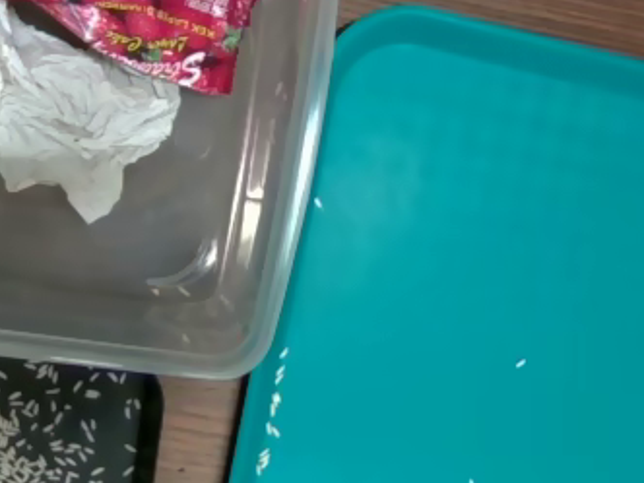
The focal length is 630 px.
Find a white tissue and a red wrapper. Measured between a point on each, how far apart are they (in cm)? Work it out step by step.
White tissue: pixel (88, 113), depth ~ 28.3 cm
Red wrapper: pixel (156, 10), depth ~ 27.9 cm
Difference across the image ~ 5.4 cm
Depth difference = 28.3 - 27.9 = 0.4 cm
Distance = sqrt(difference across the image**2 + depth difference**2) = sqrt(5.4**2 + 0.4**2) = 5.4 cm
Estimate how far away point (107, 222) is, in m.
0.312
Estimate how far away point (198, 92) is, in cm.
30.4
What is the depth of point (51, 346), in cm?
22.7
